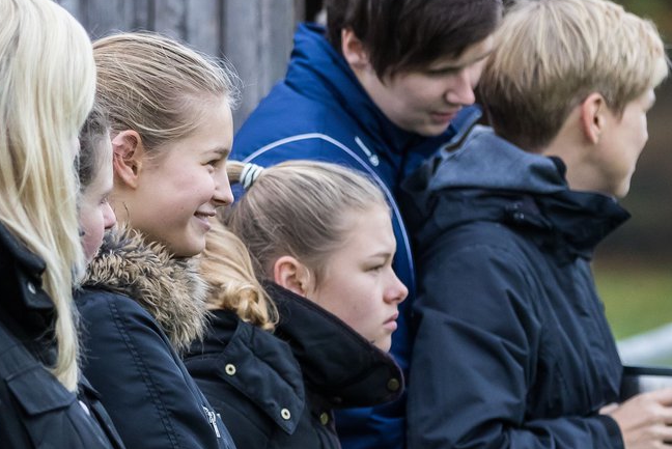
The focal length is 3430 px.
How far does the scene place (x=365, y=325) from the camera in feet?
18.6

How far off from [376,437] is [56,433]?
1.91 m

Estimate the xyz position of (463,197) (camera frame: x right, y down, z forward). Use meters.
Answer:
(0.23, -0.05, 6.19)

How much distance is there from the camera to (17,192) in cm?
430

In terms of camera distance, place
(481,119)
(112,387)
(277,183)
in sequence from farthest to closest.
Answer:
(481,119) → (277,183) → (112,387)

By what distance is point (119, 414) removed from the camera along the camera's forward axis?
4.53 m

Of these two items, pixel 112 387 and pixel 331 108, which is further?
pixel 331 108

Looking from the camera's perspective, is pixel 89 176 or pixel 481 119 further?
pixel 481 119

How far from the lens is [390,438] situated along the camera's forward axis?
5980mm

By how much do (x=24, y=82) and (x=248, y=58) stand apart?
307 cm

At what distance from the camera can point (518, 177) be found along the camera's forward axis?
241 inches

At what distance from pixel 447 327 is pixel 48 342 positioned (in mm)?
1726

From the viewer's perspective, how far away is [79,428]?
13.7ft

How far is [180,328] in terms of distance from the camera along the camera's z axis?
483cm

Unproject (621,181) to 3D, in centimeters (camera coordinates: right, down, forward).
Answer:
(54, -8, 657)

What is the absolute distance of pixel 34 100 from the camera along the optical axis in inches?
171

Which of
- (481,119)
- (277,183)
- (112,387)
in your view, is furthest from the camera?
(481,119)

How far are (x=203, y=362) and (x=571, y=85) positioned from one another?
150 centimetres

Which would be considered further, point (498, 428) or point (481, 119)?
point (481, 119)

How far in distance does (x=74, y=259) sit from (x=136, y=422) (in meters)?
0.28

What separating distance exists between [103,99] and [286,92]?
1288mm

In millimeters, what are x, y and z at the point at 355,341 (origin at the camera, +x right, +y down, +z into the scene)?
(30, 186, 5443)

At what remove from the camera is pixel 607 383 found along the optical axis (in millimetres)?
6315
